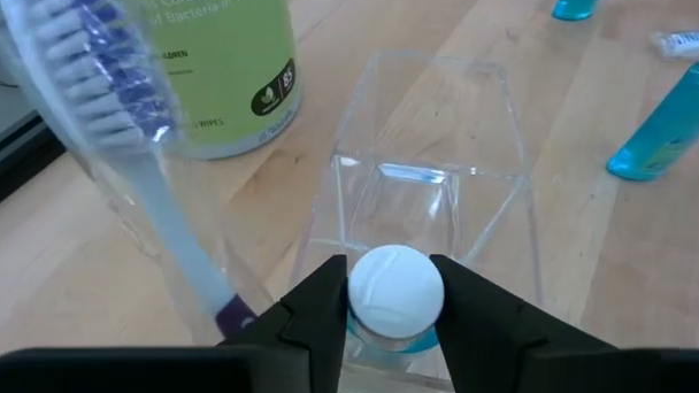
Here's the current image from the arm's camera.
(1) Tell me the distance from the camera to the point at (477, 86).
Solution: 25.7 cm.
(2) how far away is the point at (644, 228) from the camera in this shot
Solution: 19.9 cm.
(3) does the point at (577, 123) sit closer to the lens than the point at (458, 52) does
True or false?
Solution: True.
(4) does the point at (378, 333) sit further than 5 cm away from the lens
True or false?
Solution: True.
